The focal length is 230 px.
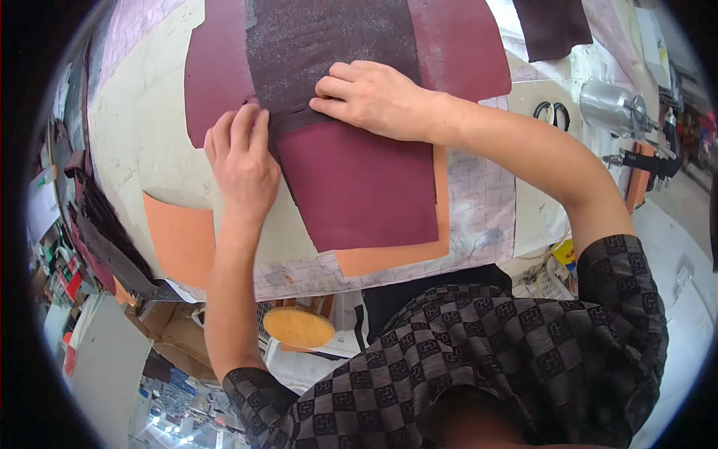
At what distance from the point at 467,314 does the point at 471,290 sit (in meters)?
0.207

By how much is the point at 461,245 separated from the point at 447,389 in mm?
313

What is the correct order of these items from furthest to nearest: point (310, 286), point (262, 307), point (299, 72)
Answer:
point (262, 307) → point (310, 286) → point (299, 72)

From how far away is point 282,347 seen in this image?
1052 millimetres

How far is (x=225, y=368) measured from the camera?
21.9 cm

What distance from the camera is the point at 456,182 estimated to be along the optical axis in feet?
1.217

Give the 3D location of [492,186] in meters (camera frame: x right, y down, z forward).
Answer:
(0.205, -0.067, 0.378)

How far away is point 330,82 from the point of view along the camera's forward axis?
217 millimetres

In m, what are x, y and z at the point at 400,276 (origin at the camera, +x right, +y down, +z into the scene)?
(0.042, 0.109, 0.458)

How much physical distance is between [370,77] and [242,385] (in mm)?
403

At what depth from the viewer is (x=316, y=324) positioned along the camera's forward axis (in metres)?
0.776

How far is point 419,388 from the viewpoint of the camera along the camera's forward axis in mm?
177

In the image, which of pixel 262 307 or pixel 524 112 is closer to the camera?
pixel 524 112

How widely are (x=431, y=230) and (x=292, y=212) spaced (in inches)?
9.28

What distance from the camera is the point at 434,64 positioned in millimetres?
260

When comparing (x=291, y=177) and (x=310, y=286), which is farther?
(x=310, y=286)

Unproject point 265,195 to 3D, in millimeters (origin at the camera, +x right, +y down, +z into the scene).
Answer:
(-141, -34, 257)

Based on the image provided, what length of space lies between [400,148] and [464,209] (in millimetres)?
169

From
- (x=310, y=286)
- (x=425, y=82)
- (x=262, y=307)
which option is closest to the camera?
(x=425, y=82)

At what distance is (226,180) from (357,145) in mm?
180

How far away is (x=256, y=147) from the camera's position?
23.2 centimetres

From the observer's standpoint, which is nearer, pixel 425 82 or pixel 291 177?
pixel 425 82

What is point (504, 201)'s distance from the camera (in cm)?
39.6
